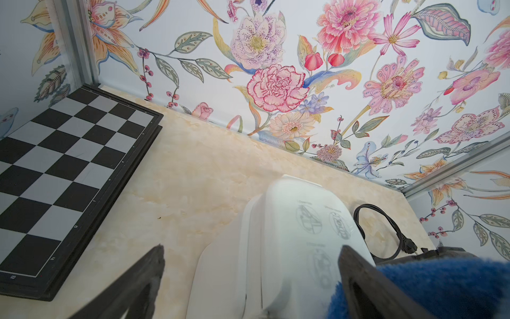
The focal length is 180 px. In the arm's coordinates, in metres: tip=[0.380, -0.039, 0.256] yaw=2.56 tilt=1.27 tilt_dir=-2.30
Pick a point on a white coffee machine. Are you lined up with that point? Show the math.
White coffee machine: pixel (289, 220)
Spot straight below the gripper: (181, 308)
Error right in the picture ≈ 0.034 m
Error up in the picture ≈ 0.030 m
Picture right, in the arm's axes = (cos(yaw), sin(yaw)) = (cos(2.56), sin(2.56)) = (-0.836, 0.549)
Picture up, in the arm's axes = (-sin(yaw), cos(yaw)) = (-0.549, -0.836)
Move = error right × picture right + error up × picture up = 0.034 × (-0.836, 0.549) + 0.030 × (-0.549, -0.836) = (-0.045, -0.006) m
Target = tip + move = (0.380, -0.039) + (-0.045, -0.006) = (0.335, -0.045) m
Length of the move = √((-0.045)² + (-0.006)²) = 0.045 m
Lined up (within 0.02 m)? 0.045 ≥ 0.02, so no
